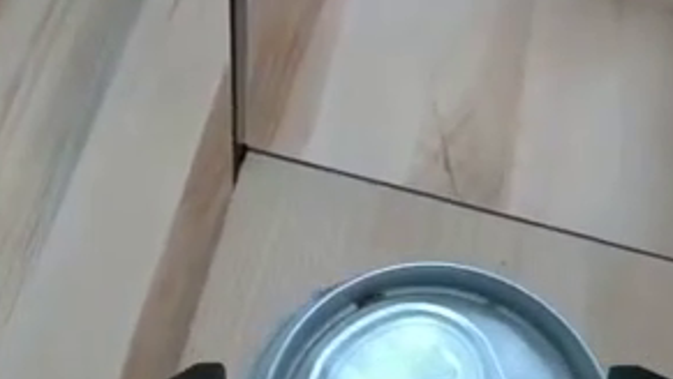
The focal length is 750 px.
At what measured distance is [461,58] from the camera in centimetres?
35.1

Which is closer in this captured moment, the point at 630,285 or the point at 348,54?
the point at 630,285

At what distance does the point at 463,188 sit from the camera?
1.049 ft

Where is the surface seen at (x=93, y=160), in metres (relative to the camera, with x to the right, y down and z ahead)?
(-0.098, -0.011, 0.307)

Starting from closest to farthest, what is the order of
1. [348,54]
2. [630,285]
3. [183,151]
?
[630,285]
[183,151]
[348,54]

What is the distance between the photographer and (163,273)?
0.944ft

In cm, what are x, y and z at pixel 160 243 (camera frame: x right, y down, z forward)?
(-6.8, 2.2, 29.3)

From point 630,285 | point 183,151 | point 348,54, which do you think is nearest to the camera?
point 630,285

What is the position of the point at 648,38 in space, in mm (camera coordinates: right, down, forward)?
(151, -73, 369)

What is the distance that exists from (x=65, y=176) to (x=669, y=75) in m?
0.277

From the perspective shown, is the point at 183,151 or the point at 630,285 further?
the point at 183,151

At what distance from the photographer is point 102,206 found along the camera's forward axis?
29.8cm

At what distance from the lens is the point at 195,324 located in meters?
0.231

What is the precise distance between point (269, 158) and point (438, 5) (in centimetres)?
14.5

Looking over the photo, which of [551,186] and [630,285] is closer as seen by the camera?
[630,285]

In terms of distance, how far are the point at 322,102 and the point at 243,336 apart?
133 millimetres

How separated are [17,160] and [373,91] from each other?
0.151 m

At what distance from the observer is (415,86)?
0.341m

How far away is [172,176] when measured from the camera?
0.308m

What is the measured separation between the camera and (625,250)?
0.261 meters

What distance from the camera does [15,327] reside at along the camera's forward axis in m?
0.272

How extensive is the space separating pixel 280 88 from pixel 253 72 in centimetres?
1.4

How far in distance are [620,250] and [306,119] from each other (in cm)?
14.0
